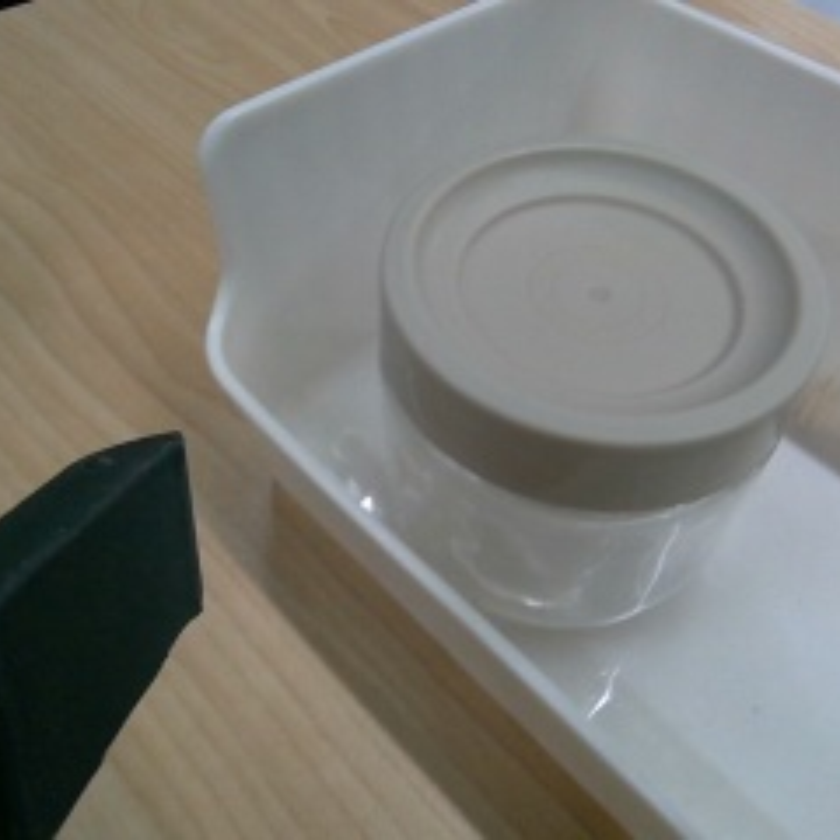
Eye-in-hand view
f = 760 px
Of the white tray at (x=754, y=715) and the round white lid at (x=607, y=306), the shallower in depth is the round white lid.
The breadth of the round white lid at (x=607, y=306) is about 72 mm.
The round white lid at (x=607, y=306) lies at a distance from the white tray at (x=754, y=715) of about 104 mm.
